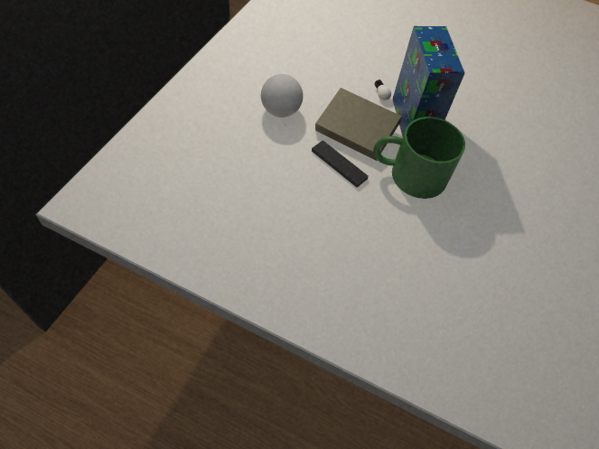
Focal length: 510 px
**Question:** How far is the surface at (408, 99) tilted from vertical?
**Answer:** 0 deg.

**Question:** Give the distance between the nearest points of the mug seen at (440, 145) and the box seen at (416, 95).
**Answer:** 2.0 cm.

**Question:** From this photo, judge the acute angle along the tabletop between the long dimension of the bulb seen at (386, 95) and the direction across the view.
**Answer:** 70 deg.

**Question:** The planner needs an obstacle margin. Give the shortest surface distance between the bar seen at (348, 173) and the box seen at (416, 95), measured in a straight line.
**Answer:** 9.7 cm.

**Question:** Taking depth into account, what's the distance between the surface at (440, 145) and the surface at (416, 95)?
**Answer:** 8.5 cm.

